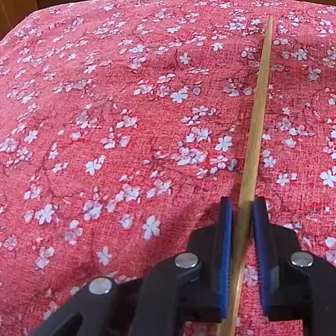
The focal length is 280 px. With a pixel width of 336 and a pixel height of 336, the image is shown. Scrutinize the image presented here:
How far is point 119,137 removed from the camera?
160 mm

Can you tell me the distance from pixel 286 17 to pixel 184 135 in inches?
6.60

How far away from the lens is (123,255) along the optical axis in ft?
0.400

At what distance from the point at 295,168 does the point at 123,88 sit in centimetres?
12.3

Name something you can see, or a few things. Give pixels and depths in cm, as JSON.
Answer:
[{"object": "single chopstick", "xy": [257, 115], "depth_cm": 15.0}]

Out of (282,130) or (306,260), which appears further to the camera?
(282,130)

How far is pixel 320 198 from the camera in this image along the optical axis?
119mm

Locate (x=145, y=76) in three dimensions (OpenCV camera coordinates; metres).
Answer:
(-0.018, -0.063, 0.188)

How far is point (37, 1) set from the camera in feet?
4.519

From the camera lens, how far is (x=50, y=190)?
0.148 meters

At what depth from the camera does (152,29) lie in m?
0.226

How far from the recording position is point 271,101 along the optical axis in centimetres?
15.8

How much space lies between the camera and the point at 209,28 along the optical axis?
21.5 centimetres

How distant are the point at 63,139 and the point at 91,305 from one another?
0.121 metres

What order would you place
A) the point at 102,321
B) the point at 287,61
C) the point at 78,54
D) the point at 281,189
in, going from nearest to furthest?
1. the point at 102,321
2. the point at 281,189
3. the point at 287,61
4. the point at 78,54

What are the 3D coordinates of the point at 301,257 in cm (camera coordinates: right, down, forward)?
(3.9, 2.8, 7.4)

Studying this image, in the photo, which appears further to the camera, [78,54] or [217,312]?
[78,54]

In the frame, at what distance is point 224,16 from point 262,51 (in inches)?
2.67
